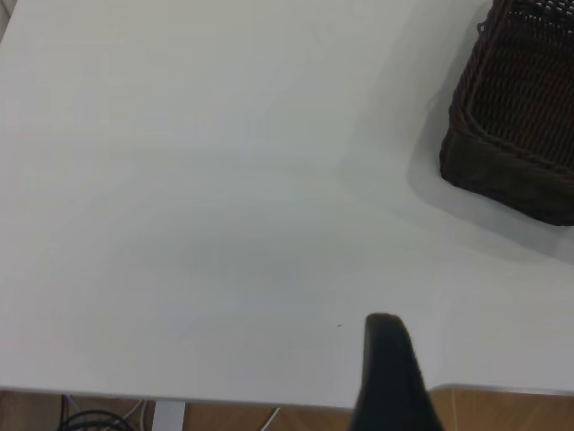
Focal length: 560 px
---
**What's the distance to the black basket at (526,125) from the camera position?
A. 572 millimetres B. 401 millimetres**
A

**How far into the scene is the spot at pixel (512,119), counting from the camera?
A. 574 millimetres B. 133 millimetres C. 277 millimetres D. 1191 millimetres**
A

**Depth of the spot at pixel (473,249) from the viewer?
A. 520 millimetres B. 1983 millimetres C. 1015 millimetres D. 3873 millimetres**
A

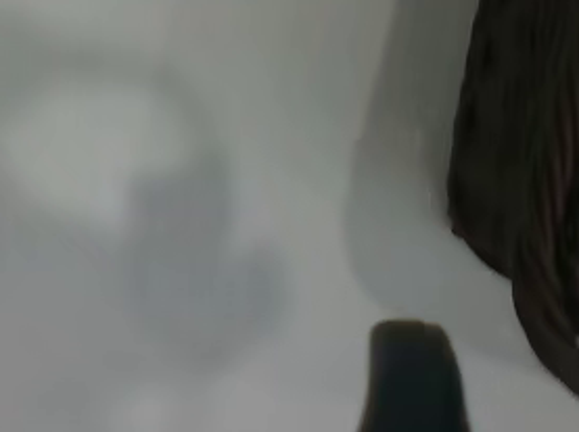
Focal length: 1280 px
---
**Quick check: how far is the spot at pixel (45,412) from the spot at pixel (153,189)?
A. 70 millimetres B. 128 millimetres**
A

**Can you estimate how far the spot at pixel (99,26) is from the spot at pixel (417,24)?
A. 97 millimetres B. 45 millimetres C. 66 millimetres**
A

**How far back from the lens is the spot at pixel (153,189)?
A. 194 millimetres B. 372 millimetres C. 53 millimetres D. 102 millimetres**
B

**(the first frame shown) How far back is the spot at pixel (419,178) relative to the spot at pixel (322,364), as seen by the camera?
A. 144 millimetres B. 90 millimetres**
B

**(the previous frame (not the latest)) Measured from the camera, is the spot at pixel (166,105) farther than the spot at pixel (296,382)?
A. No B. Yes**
B

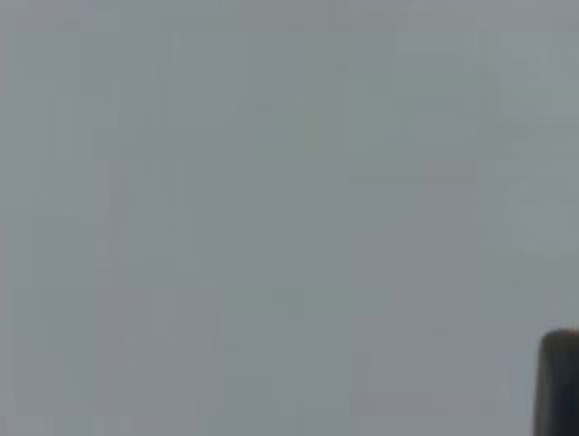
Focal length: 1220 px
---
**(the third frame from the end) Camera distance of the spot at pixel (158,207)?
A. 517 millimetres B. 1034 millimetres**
A

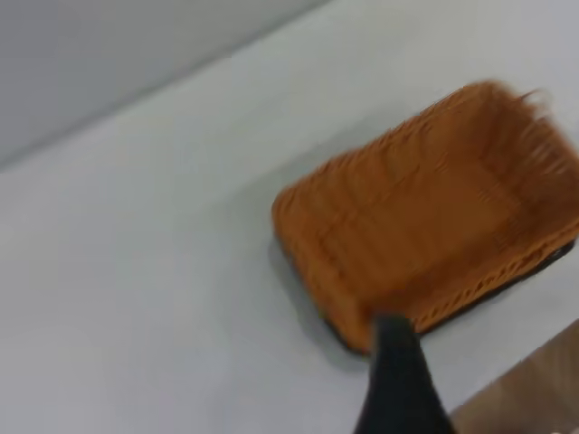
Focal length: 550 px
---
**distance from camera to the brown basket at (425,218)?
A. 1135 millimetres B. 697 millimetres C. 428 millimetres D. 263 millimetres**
B

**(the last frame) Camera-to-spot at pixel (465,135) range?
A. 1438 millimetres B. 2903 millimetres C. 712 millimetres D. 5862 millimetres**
C

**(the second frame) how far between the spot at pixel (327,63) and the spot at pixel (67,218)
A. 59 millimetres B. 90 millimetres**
B

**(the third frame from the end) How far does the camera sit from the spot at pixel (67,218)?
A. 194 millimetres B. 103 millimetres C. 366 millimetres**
C

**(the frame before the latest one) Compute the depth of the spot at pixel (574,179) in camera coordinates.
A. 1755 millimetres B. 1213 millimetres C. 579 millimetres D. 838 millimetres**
C

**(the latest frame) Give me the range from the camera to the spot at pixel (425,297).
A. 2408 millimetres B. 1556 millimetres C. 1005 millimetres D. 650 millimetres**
D

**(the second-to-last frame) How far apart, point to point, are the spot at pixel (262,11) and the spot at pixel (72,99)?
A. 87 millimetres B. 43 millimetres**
A

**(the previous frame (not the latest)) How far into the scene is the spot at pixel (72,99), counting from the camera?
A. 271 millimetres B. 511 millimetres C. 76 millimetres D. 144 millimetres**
B

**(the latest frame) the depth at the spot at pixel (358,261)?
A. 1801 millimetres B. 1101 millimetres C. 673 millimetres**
C

